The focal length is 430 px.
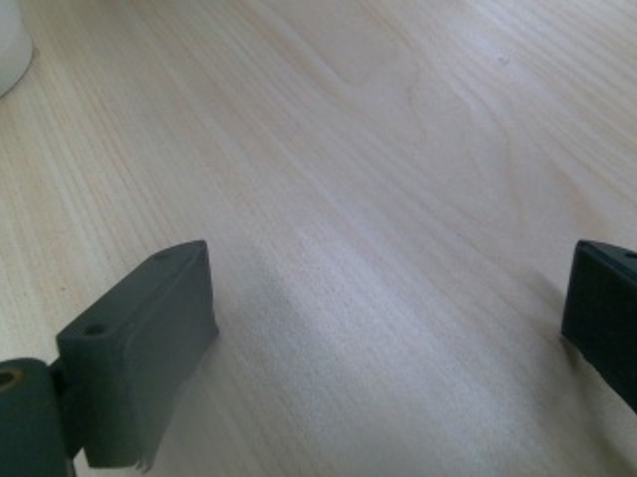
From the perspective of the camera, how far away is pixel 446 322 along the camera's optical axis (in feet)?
0.34

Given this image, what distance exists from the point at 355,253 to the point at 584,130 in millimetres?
82

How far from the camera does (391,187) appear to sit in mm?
122

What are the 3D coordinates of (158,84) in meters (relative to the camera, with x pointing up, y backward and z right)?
(0.051, -0.148, -0.053)

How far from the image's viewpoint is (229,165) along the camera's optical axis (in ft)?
0.42

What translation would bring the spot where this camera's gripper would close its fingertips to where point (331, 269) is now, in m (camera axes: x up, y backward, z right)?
(-0.002, 0.000, -0.014)

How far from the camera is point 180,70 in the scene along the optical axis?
151 millimetres

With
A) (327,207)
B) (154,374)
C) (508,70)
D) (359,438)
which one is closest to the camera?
(154,374)

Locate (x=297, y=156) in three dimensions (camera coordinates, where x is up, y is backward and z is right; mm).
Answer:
(25, -129, -6)

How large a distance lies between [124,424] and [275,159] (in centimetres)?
8.4

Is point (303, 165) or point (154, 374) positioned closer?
point (154, 374)

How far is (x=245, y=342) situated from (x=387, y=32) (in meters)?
0.12

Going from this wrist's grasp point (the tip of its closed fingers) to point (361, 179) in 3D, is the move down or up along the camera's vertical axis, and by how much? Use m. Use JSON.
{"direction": "up", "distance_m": 0.023}

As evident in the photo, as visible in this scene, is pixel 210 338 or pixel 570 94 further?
pixel 570 94

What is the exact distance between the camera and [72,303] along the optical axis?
113 mm

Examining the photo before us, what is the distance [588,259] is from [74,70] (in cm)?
16.6

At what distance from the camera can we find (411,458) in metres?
0.09

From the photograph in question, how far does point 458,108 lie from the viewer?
0.439 ft

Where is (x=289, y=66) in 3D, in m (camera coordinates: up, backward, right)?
(0.058, -0.148, -0.009)

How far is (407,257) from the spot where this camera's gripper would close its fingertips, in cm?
0.6

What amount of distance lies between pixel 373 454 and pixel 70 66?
15.7cm

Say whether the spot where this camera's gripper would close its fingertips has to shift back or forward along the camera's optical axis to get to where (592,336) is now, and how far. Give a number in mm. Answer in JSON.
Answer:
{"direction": "back", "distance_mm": 34}

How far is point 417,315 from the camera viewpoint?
0.10m

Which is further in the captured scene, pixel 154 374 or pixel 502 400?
pixel 502 400

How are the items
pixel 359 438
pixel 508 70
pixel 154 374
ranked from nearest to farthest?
pixel 154 374, pixel 359 438, pixel 508 70

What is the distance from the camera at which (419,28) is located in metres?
0.15
